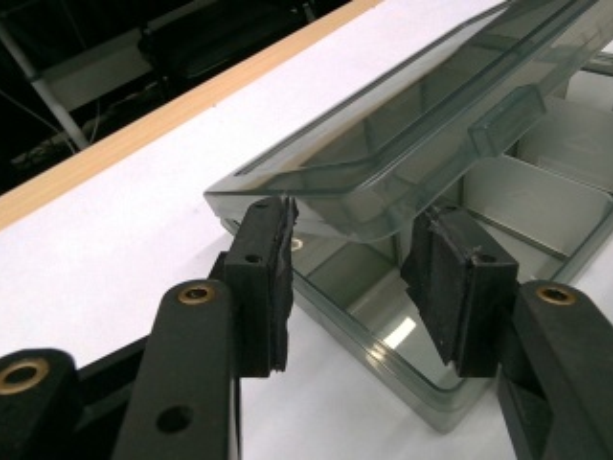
Order the point at (581,146) and the point at (6,41) by distance to the camera: which is closest?
A: the point at (581,146) B: the point at (6,41)

A

Order the point at (62,322) and the point at (202,426) by distance to the camera: which is closest?
A: the point at (202,426) B: the point at (62,322)

A

Order the point at (123,269) and the point at (83,405) by distance to the camera: which is closest?
A: the point at (123,269) B: the point at (83,405)

B

Please report the distance between the lens and the point at (29,37).
A: 1573 millimetres B: 3446 millimetres C: 718 millimetres

A

The point at (62,322) from the point at (581,146), distance?
A: 278 millimetres B: 493 millimetres

A

